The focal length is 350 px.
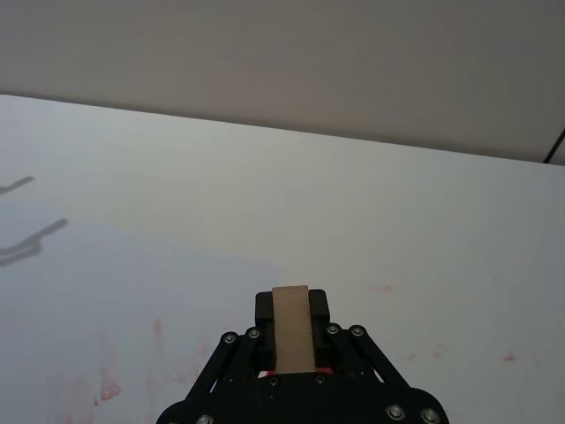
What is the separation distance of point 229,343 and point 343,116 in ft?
0.96

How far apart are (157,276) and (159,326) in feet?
0.14

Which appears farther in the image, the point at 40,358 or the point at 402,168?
the point at 402,168

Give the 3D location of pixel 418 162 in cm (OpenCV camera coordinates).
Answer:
(14.0, -5.1, 35.1)

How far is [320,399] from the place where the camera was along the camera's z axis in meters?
0.10

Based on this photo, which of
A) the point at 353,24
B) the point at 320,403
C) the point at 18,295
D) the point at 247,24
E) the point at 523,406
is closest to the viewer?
the point at 320,403

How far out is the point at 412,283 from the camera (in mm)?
257

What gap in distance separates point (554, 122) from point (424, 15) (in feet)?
0.53

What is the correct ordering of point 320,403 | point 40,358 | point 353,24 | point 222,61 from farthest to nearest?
point 222,61
point 353,24
point 40,358
point 320,403

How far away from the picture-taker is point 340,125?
38.2 cm

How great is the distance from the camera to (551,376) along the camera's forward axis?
21.0 cm

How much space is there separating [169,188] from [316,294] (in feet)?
0.74

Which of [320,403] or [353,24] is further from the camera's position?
[353,24]

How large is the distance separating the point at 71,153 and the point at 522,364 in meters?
0.45

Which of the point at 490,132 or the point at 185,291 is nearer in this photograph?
the point at 185,291

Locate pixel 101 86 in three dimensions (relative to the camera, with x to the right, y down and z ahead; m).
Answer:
(-0.221, -0.156, 0.426)

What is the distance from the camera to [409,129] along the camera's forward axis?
1.191 ft

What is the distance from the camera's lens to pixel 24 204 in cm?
32.6

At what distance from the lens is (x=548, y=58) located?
0.925 feet

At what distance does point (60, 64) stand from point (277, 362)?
1.494ft

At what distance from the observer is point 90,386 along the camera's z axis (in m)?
0.21

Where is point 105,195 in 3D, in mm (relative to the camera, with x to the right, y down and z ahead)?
(-168, -16, 332)

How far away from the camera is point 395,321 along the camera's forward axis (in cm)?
23.7
